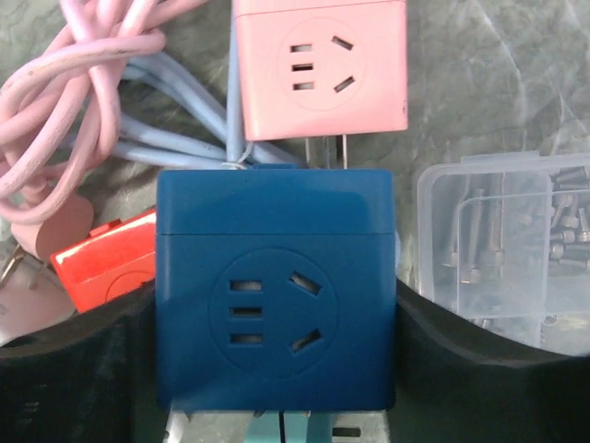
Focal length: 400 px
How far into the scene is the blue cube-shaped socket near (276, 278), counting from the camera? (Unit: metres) 0.097 m
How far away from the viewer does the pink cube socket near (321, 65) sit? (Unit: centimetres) 13.9 cm
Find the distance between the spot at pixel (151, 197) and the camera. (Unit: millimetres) 215 mm
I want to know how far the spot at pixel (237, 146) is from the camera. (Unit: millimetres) 175 mm
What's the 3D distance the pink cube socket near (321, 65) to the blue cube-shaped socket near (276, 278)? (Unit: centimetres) 8.1 cm
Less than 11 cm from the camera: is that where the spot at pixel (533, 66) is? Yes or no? no
